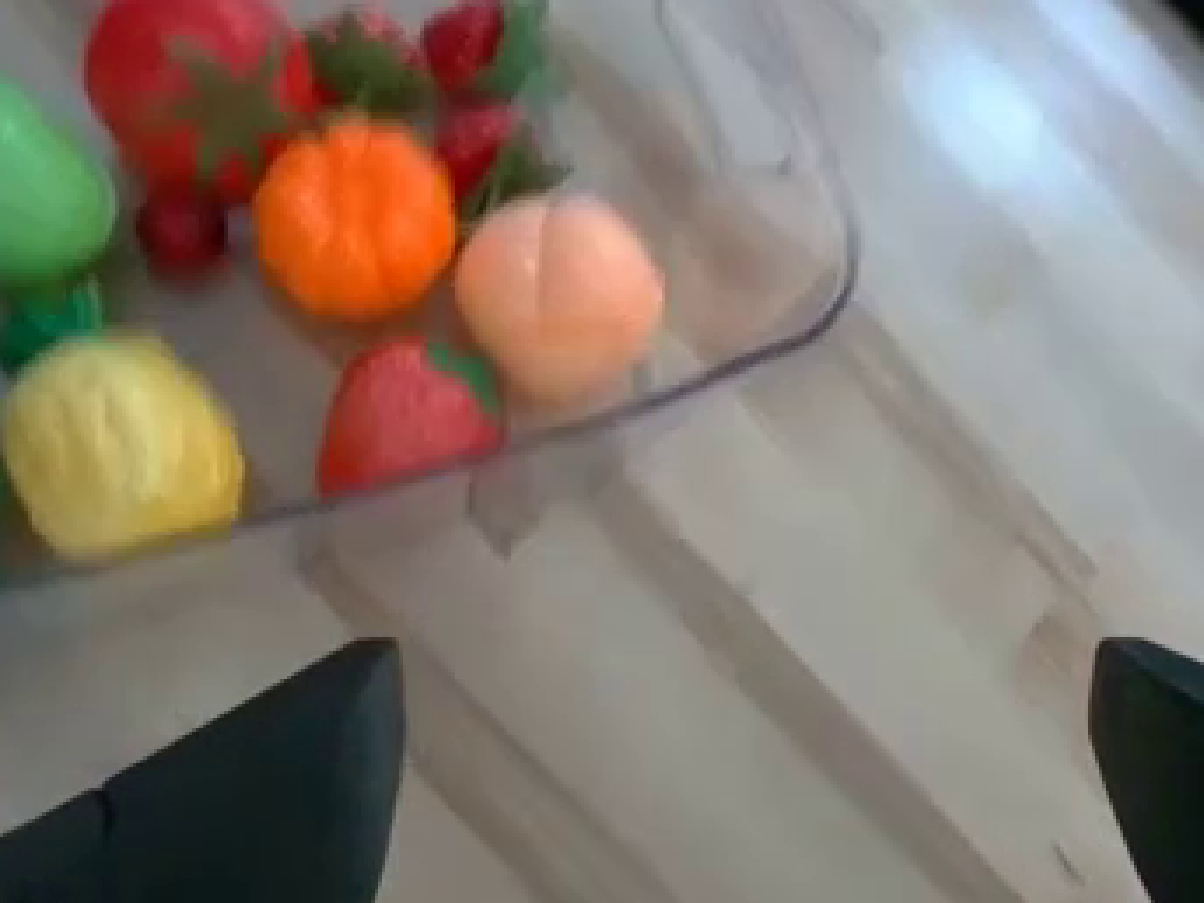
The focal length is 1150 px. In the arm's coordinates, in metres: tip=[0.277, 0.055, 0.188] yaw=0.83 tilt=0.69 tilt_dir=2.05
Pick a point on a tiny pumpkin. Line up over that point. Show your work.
Tiny pumpkin: pixel (355, 222)
Going straight down, the gripper lands at: (510, 774)
Error right in the image ≈ -0.049 m
Error up in the image ≈ 0.132 m
Image right, in the arm's axes = (cos(yaw), sin(yaw)) = (cos(0.83), sin(0.83)) = (0.675, 0.738)
Image up, in the arm's axes = (-sin(yaw), cos(yaw)) = (-0.738, 0.675)
Move = error right × image right + error up × image up = -0.049 × (0.675, 0.738) + 0.132 × (-0.738, 0.675) = (-0.130, 0.053) m
Goal = tip + move = (0.277, 0.055) + (-0.130, 0.053) = (0.147, 0.108) m
Distance to move = √((-0.130)² + 0.053²) = 0.140 m
Lined up already (within 0.02 m)? 0.140 ≥ 0.02, so no
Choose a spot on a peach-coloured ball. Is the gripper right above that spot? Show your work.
Peach-coloured ball: pixel (558, 281)
Going straight down, the gripper lands at: (510, 774)
Error right in the image ≈ 0.002 m
Error up in the image ≈ 0.120 m
Image right, in the arm's axes = (cos(yaw), sin(yaw)) = (cos(0.83), sin(0.83)) = (0.675, 0.738)
Image up, in the arm's axes = (-sin(yaw), cos(yaw)) = (-0.738, 0.675)
Move = error right × image right + error up × image up = 0.002 × (0.675, 0.738) + 0.120 × (-0.738, 0.675) = (-0.087, 0.082) m
Goal = tip + move = (0.277, 0.055) + (-0.087, 0.082) = (0.190, 0.137) m
Distance to move = √((-0.087)² + 0.082²) = 0.120 m
Lined up (within 0.02 m)? 0.120 ≥ 0.02, so no
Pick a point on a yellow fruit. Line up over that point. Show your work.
Yellow fruit: pixel (124, 456)
Going straight down, the gripper lands at: (510, 774)
Error right in the image ≈ -0.091 m
Error up in the image ≈ 0.063 m
Image right, in the arm's axes = (cos(yaw), sin(yaw)) = (cos(0.83), sin(0.83)) = (0.675, 0.738)
Image up, in the arm's axes = (-sin(yaw), cos(yaw)) = (-0.738, 0.675)
Move = error right × image right + error up × image up = -0.091 × (0.675, 0.738) + 0.063 × (-0.738, 0.675) = (-0.108, -0.025) m
Goal = tip + move = (0.277, 0.055) + (-0.108, -0.025) = (0.169, 0.030) m
Distance to move = √((-0.108)² + (-0.025)²) = 0.111 m
Lined up already (within 0.02 m)? 0.111 ≥ 0.02, so no
